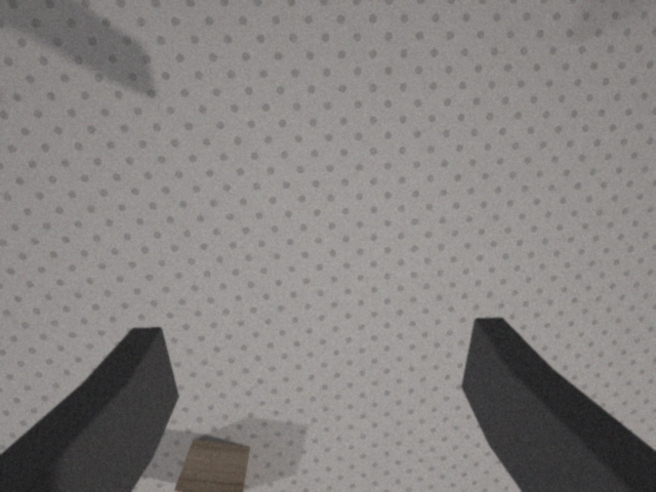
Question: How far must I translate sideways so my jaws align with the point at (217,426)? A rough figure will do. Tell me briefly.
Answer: It comes to 74 mm to the left.

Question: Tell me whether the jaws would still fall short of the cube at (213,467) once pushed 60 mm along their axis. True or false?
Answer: true

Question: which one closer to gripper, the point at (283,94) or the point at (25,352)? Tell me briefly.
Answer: Closest is the point at (283,94).

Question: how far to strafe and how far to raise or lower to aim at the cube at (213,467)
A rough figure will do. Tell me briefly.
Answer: The move is 72 mm to the left and 182 mm down.

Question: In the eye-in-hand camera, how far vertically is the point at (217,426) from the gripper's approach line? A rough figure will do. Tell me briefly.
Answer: You need 172 mm down.

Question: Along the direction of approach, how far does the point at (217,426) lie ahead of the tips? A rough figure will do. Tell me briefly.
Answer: Something like 122 mm.

